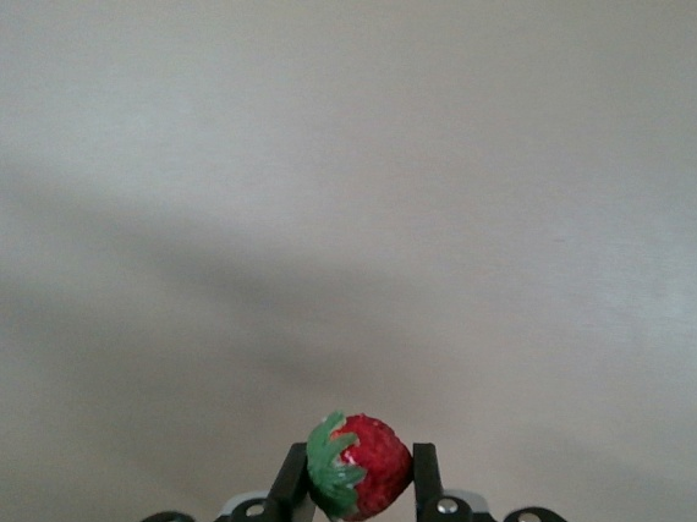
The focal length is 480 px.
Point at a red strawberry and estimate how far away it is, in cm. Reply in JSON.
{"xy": [360, 465], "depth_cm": 13.7}
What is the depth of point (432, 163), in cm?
30.4
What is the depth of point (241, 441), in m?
0.333
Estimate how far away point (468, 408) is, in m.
0.306
